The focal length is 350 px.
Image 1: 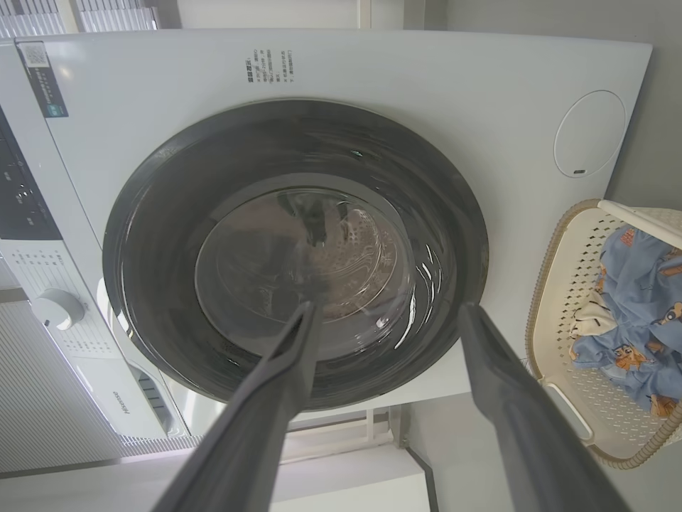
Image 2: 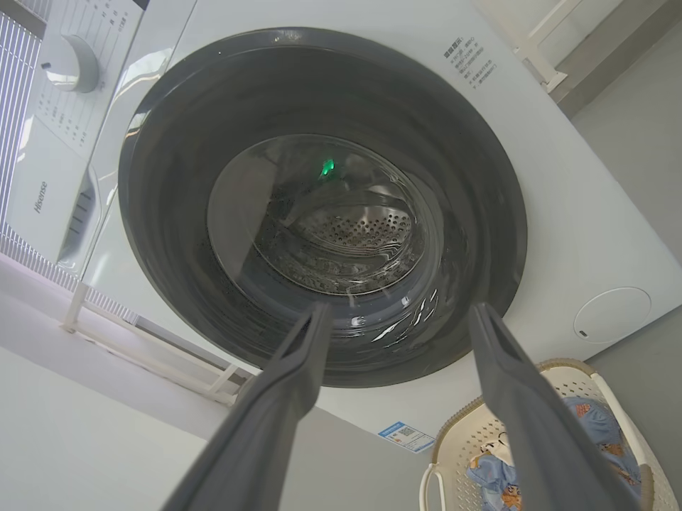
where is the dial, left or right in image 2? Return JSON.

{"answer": "left"}

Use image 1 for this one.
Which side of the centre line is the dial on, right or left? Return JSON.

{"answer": "left"}

